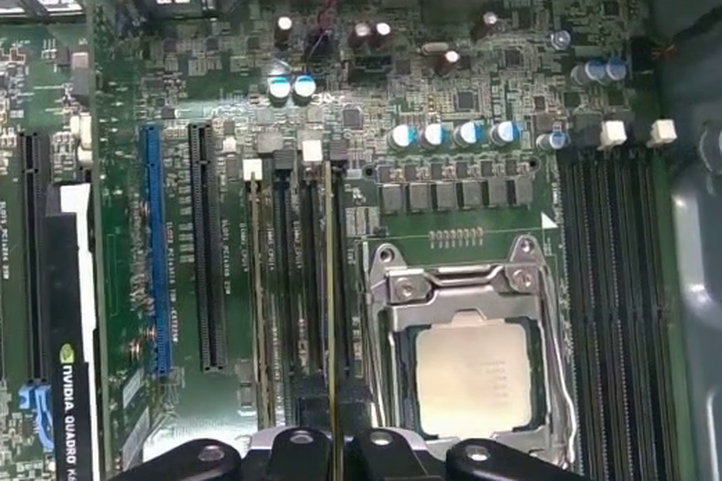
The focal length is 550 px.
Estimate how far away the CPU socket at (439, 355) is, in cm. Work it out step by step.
Actual span ≈ 7.4 cm
Endpoints: (371, 359), (561, 349)
Span in pixels = sqrt((561 - 371)^2 + (359 - 349)^2) = 190 px
Depth = focal length * actual span / span in pixels = 550 * 7.4 / 190 = 21.4 cm
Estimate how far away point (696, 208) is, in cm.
21.6
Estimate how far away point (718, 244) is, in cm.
20.7
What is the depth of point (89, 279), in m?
0.14
